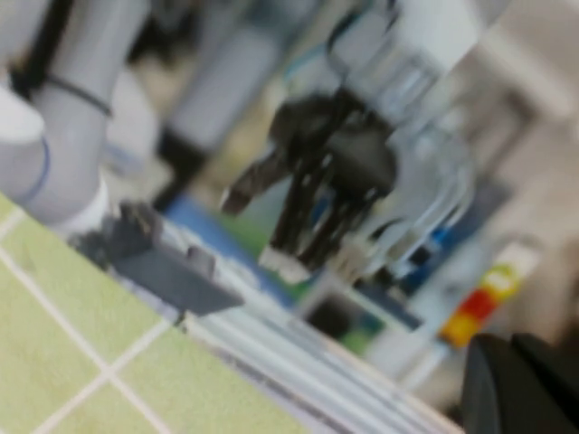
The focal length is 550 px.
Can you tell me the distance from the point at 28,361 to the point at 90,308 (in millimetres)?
24

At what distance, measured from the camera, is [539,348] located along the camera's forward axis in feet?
0.35

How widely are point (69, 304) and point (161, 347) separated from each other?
1.11 inches

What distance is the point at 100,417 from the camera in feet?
0.51

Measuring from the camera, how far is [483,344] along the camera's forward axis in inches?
4.31

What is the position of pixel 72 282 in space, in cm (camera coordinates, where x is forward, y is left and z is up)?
(15.2, 5.9, -1.5)

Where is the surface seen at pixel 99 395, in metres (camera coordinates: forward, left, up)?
(0.154, 0.052, -0.047)

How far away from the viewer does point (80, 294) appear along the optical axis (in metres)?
0.15

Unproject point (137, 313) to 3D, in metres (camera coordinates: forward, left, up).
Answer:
(0.150, 0.041, -0.023)

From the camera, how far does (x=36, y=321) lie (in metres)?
0.15

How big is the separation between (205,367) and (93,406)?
3.5cm

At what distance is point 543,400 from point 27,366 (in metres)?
0.13

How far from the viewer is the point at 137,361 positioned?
0.498 feet

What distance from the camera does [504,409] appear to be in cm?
8.7

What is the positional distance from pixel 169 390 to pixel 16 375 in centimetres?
4.5

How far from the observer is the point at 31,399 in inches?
6.18

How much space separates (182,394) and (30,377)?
44 millimetres

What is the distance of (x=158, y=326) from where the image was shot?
15.0 centimetres
